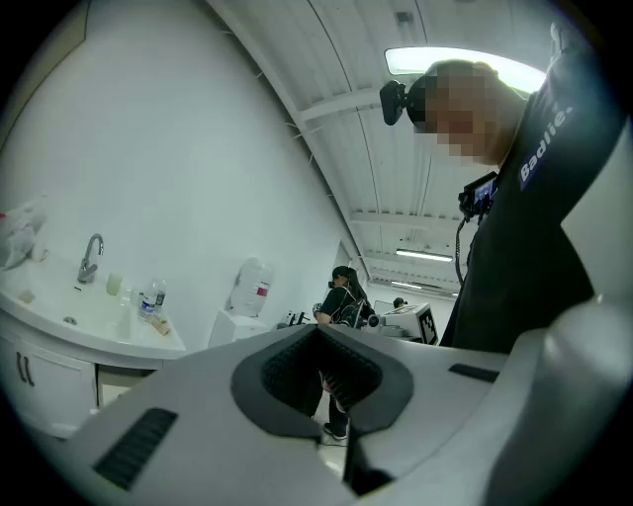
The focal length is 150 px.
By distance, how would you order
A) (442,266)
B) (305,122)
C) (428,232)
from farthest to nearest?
(442,266)
(428,232)
(305,122)

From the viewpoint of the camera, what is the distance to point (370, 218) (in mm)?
2575

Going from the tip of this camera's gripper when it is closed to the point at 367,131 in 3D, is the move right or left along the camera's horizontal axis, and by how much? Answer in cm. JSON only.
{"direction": "right", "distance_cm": 55.1}

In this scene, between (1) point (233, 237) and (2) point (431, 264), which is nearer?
(1) point (233, 237)

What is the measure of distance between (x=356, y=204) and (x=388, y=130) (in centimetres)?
136.2

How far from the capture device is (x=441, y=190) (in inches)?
61.77

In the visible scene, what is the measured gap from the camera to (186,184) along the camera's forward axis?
70.8 cm

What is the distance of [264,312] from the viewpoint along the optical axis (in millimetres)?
1418

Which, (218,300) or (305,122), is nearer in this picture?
(218,300)

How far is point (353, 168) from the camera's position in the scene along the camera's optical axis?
6.041 ft

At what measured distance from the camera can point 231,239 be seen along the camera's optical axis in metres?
1.056

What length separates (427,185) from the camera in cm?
161.0

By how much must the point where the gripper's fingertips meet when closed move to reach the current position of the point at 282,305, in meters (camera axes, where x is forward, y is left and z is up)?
(1.535, 0.396, -0.552)

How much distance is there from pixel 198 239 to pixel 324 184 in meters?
1.868

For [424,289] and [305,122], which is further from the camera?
[424,289]

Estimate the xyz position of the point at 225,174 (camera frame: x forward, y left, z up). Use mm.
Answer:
(917, 664, 579)

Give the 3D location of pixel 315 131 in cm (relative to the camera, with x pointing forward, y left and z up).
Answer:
(144.3, 1.2, 140.7)

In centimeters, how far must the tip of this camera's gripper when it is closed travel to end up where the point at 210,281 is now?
113.3

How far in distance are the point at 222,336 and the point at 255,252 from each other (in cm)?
72.9

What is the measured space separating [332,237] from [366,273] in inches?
102.82

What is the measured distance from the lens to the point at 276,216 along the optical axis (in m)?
1.428

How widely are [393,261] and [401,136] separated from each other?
3.136 m

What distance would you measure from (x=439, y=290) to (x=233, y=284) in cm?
518.8

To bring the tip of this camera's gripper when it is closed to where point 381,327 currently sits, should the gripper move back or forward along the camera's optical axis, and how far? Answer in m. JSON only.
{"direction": "forward", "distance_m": 0.089}

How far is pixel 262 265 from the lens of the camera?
110.8 centimetres

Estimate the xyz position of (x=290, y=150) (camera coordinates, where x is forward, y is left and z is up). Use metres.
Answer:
(1.433, 0.281, 1.128)

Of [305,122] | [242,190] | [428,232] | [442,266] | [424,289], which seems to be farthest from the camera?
[424,289]
